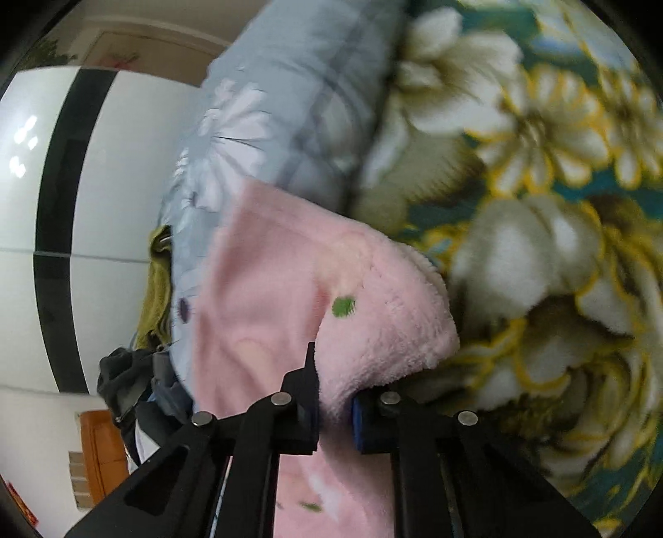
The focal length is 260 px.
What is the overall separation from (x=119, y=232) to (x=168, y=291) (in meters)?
0.953

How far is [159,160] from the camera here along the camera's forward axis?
0.974 meters

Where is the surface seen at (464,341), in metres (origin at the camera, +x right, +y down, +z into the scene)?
(0.071, 0.031, 0.117)

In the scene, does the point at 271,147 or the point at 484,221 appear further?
the point at 271,147

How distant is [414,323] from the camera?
0.285ft

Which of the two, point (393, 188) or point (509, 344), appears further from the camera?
point (393, 188)

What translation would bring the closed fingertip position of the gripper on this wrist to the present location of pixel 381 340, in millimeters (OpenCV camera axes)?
(17, -16, -43)

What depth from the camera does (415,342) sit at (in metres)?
0.086

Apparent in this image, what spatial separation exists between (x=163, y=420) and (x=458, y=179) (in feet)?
1.578

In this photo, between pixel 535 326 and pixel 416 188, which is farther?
pixel 416 188

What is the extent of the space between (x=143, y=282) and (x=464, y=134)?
155.5cm

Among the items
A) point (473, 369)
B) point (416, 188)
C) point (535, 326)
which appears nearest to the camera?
point (535, 326)

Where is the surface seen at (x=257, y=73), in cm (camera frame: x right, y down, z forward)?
(-6.7, -19.7, 17.3)

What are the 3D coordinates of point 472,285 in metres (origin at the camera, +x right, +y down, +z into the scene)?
(0.074, 0.002, 0.117)

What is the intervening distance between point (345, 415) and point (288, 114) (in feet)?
0.611

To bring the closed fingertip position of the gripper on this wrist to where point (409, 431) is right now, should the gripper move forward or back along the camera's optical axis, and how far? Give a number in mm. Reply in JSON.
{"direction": "back", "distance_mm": 67}

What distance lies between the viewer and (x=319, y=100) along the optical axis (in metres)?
0.143

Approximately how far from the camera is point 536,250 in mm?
92

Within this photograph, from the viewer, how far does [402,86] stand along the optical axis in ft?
0.472

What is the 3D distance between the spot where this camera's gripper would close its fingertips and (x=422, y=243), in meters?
0.080

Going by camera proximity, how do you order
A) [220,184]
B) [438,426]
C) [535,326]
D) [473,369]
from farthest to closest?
[220,184], [473,369], [535,326], [438,426]

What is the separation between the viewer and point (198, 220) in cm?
23.0

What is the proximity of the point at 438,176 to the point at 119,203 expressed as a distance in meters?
1.426

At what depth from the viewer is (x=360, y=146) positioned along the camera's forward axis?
16.3 centimetres

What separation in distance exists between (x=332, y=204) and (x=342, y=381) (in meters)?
0.126

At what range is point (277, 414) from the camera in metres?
0.072

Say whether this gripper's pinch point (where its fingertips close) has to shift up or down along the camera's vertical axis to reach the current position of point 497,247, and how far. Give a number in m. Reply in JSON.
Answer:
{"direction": "up", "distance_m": 0.054}
